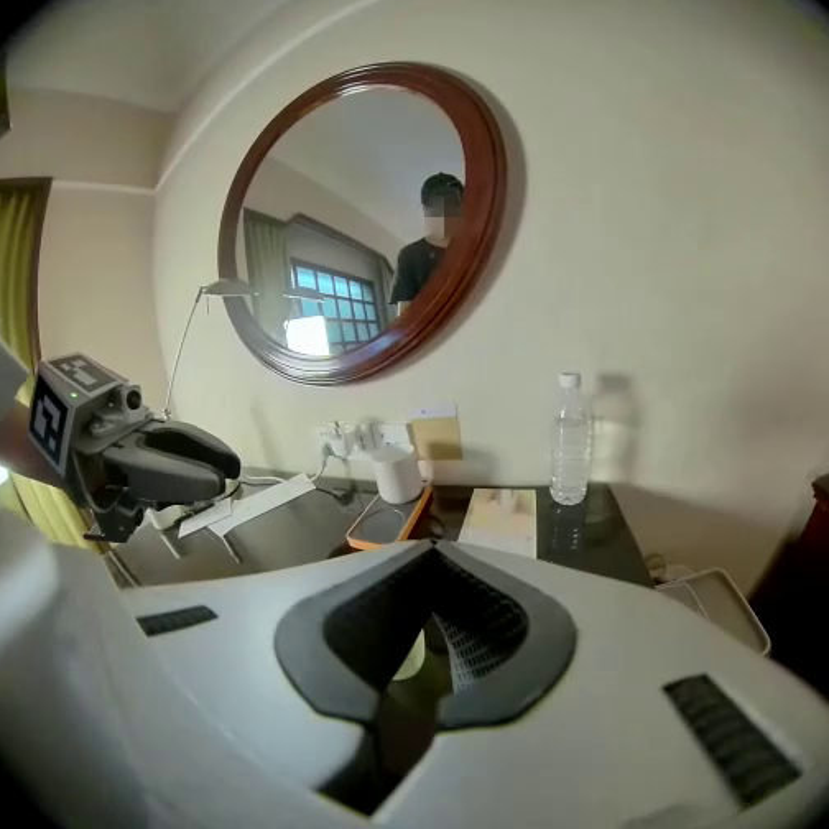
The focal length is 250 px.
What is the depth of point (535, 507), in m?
0.375
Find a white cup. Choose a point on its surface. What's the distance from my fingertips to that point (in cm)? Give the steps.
Where the fingertips would meet: at (423, 530), depth ≈ 10.7 cm
White cup: at (395, 464), depth ≈ 41.4 cm
Forward = object depth - fingertip depth = 41.4 - 10.7 = 30.7 cm
Right of the fingertips ≈ -6.7 cm
Down from the fingertips ≈ 3.3 cm
Straight-line distance = sqrt(forward^2 + right^2 + down^2) = sqrt(30.7^2 + (-6.7)^2 + 3.3^2) = 31.6 cm
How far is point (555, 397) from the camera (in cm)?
40.9
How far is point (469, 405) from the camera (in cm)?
46.0
